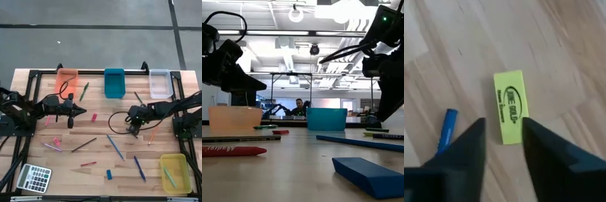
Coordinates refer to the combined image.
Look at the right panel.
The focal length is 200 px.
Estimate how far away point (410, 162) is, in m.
0.147
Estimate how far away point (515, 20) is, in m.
0.145
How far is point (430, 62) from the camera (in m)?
0.151
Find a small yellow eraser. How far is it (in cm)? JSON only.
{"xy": [509, 106], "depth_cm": 13.6}
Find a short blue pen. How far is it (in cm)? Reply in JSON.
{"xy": [448, 125], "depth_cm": 14.2}
